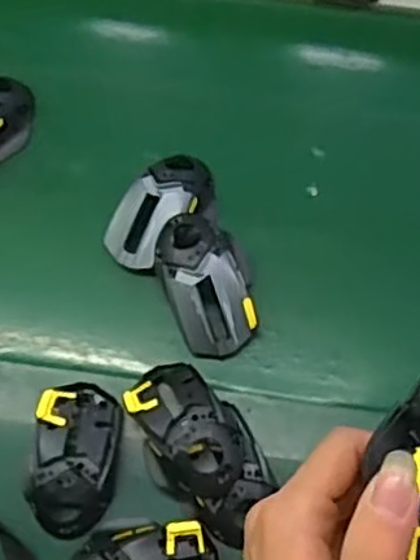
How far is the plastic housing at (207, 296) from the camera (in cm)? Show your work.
Opposite edges: (178, 216), (233, 356)
Actual size: about 12.7 cm
Size in the image = sqrt((233 - 178)^2 + (356 - 216)^2) = 150 px
Focal length: about 800 px
Distance from the camera = focal length * actual size / size in the image = 800 * 12.7 / 150 = 67.7 cm
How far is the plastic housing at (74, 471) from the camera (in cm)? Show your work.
Opposite edges: (85, 382), (62, 540)
Actual size: about 12.7 cm
Size in the image = sqrt((85 - 62)^2 + (540 - 382)^2) = 160 px
Distance from the camera = focal length * actual size / size in the image = 800 * 12.7 / 160 = 63.5 cm
